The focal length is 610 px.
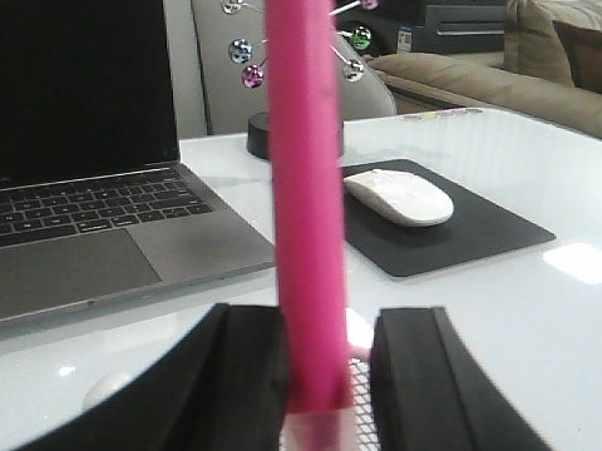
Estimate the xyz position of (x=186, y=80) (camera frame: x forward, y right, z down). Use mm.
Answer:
(868, -160, -203)

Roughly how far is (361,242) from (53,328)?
0.219m

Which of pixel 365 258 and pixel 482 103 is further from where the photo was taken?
pixel 482 103

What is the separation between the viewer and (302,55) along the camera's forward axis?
10.6 cm

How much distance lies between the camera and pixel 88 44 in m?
0.524

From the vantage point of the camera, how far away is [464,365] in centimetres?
9.2

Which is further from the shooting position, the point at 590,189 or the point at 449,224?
the point at 590,189

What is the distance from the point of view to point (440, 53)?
1.853m

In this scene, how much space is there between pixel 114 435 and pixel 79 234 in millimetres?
394

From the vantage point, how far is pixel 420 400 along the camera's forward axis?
0.084 m

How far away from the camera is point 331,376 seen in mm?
109

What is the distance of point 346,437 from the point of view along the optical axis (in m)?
0.110

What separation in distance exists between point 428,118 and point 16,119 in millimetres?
506

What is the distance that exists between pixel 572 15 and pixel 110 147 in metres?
1.492

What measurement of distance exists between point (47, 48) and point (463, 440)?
20.36 inches

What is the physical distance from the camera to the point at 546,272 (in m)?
0.441

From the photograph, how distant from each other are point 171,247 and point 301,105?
1.117ft

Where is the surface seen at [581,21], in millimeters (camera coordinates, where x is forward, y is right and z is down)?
(1640, 766, -557)

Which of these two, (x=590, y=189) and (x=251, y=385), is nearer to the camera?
(x=251, y=385)

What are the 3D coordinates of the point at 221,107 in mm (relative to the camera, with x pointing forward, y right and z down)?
(886, -114, -170)

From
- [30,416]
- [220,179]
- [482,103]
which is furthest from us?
[482,103]

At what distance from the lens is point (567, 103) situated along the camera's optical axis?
1251 millimetres

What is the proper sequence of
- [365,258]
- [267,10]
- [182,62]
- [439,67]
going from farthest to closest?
[439,67] > [182,62] > [365,258] > [267,10]
